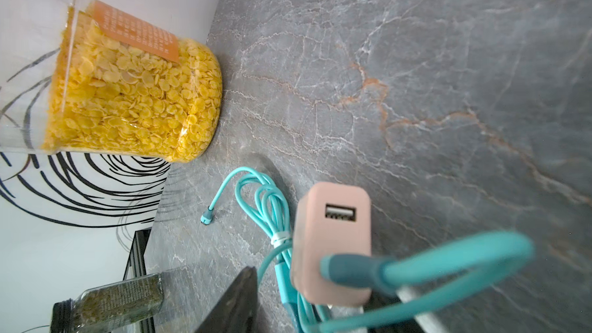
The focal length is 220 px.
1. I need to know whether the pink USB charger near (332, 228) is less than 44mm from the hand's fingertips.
Yes.
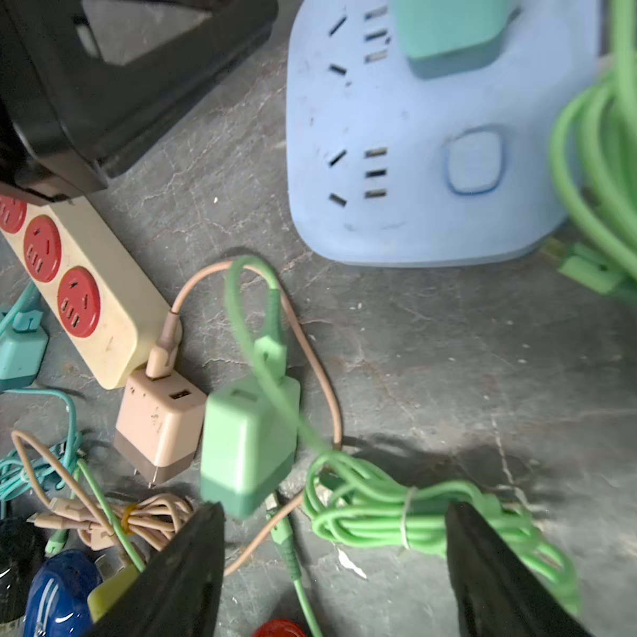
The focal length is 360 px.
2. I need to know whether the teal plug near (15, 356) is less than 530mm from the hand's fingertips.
Yes.
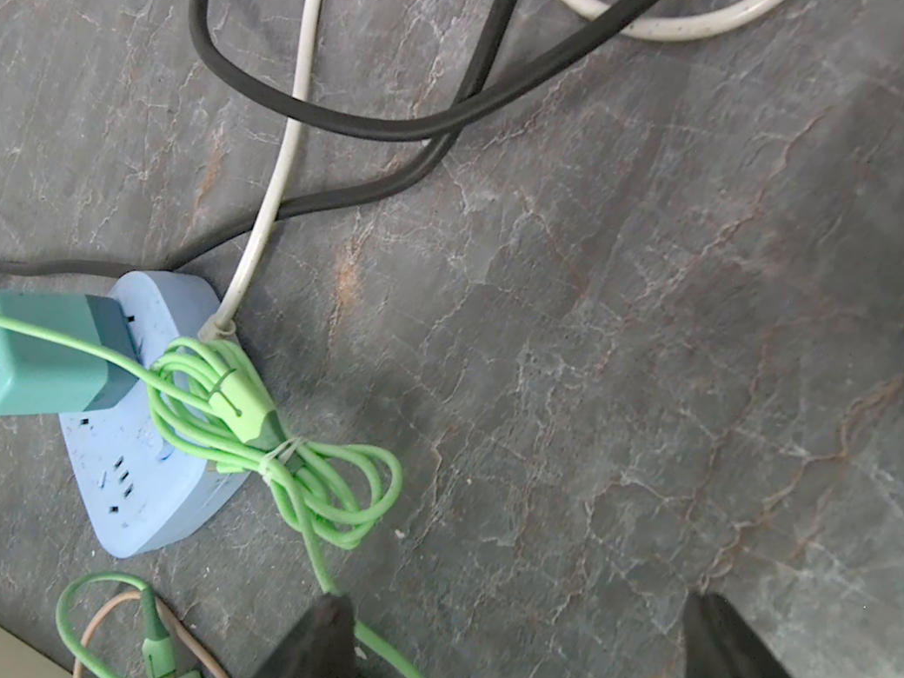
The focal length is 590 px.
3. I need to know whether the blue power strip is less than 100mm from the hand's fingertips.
No.
